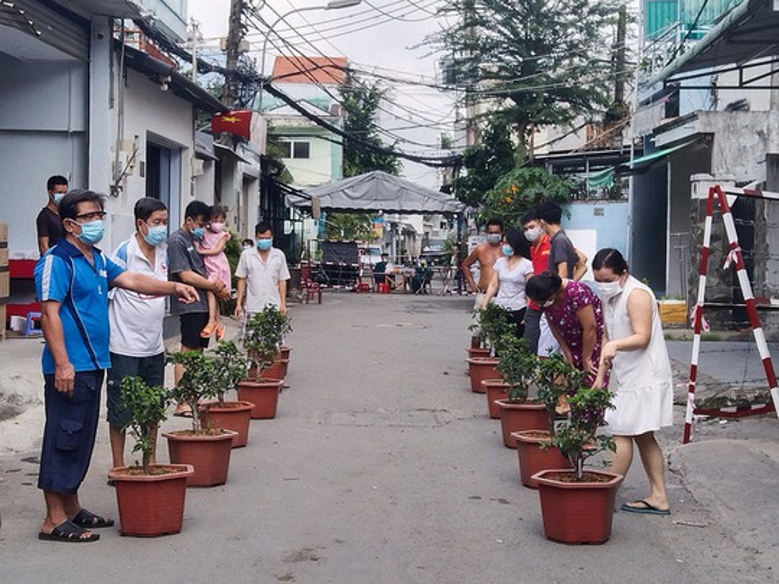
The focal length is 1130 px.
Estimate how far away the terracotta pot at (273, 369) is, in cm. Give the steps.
Edge pixels: (261, 371), (287, 371)
Actual size ≈ 29.9 cm
Apparent size = 287 − 261 = 26 px
Depth = focal length × actual size ÷ apparent size = 1130 × 29.9 ÷ 26 = 1299.5 cm
